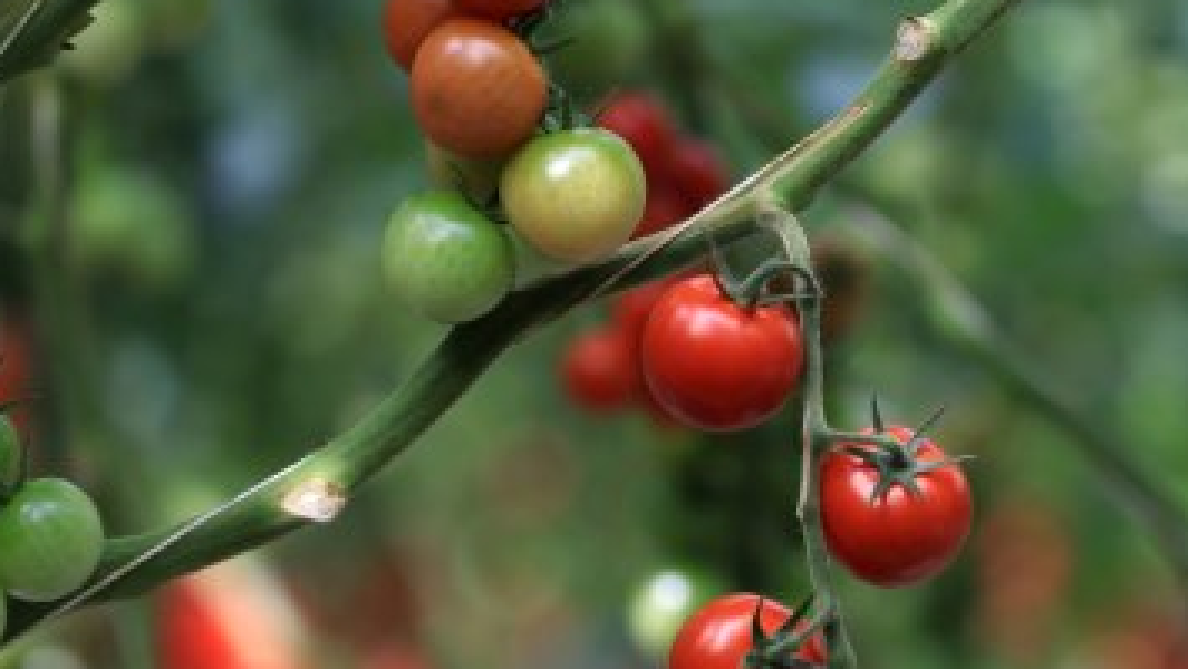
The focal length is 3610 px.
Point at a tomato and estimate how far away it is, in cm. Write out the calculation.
Pixel: (895, 510)
Edge pixels: (821, 469), (962, 546)
Size in pixels = √((962 - 821)² + (546 - 469)²) = 161 px
True size ≈ 3.2 cm
Distance = focal length · true size / size in pixels = 3610 · 3.2 / 161 = 71.8 cm
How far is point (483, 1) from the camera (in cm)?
72.9
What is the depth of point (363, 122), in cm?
173.9
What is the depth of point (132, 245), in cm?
150.5
